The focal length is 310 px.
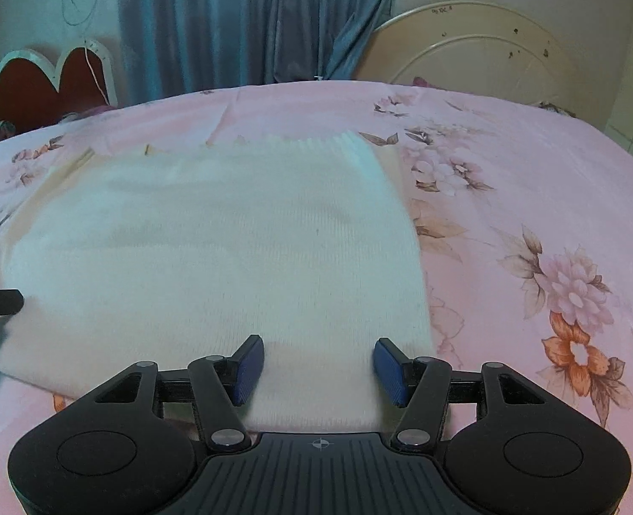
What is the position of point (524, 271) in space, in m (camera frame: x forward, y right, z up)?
(0.205, 0.159, -0.010)

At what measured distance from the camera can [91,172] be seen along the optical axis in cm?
28.6

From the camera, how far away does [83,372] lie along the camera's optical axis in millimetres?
131

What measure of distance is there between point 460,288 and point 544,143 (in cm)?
40.5

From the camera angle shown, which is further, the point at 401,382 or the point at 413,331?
the point at 413,331

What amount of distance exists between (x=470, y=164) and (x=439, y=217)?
12.5cm

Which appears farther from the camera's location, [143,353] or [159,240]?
[159,240]

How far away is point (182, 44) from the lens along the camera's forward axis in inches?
45.23

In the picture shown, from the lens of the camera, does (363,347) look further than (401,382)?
Yes

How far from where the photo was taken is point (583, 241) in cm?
23.2

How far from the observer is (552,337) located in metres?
0.161

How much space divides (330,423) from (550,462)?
0.312 feet

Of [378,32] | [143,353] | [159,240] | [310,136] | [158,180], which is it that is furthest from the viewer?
[378,32]

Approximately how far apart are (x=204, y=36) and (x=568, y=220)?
155.7 cm

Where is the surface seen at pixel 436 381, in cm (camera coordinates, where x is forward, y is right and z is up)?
(8.1, 3.4, -3.5)

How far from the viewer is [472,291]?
0.630 ft

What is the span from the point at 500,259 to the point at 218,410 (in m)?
0.225

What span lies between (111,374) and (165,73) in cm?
157.7

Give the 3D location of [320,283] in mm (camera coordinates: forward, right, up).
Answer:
(183, 2, -15)

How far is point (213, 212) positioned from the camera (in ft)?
0.741

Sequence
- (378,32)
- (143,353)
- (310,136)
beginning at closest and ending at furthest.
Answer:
1. (143,353)
2. (310,136)
3. (378,32)

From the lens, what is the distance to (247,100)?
41.8cm

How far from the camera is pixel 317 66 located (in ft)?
4.416
